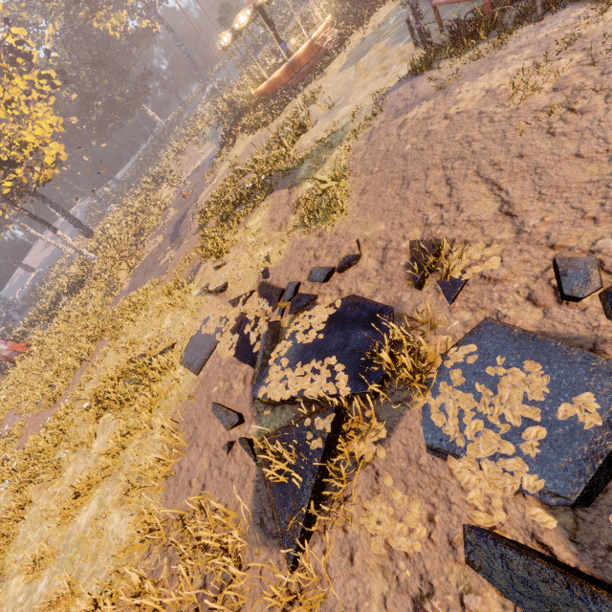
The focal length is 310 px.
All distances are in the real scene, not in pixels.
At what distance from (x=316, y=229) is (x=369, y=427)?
549cm

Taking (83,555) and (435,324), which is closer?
(435,324)

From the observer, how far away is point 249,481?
4.73 meters

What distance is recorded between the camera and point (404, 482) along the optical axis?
11.2ft

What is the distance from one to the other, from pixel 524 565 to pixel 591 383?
1646 mm

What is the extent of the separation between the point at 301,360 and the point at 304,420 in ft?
3.99

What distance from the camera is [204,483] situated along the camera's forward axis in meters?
5.29

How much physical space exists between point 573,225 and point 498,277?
1076 millimetres

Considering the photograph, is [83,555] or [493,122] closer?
[493,122]

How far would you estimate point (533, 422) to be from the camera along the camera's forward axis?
2.94m

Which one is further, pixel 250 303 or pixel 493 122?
pixel 250 303

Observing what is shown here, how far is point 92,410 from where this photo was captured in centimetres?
874

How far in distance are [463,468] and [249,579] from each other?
9.68 ft

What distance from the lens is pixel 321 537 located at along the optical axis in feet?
11.9

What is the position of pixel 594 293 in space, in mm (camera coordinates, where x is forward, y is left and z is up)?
(3352, -3158, 141)

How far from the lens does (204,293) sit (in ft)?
32.1

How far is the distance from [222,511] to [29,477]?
314 inches

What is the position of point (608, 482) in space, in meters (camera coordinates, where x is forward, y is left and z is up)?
(2.51, -2.48, -1.45)

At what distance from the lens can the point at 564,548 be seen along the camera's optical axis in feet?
8.06

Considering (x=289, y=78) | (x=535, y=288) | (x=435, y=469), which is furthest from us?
(x=289, y=78)

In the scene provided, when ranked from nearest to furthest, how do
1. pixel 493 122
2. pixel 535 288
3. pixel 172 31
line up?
pixel 535 288, pixel 493 122, pixel 172 31

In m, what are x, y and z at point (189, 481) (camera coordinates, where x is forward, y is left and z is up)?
(5.53, 2.10, -3.17)

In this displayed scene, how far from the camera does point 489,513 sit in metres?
2.85
